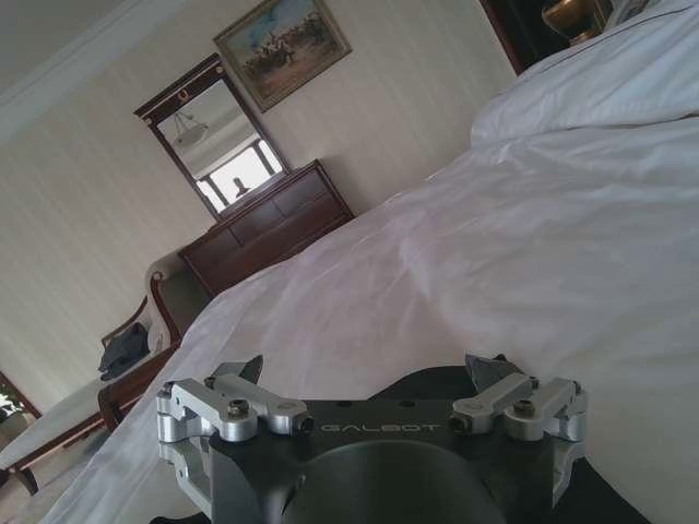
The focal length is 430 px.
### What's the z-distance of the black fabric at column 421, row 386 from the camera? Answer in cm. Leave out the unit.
34

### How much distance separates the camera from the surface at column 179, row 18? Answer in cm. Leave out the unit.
302

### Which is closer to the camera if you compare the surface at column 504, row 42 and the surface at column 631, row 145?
surface at column 631, row 145

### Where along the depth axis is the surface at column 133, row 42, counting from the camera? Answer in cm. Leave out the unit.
304

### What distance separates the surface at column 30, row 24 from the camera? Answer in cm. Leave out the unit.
257

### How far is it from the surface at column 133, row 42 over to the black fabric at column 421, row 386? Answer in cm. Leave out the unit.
357

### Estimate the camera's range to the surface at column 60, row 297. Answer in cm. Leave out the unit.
348

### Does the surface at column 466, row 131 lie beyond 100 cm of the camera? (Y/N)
Y.

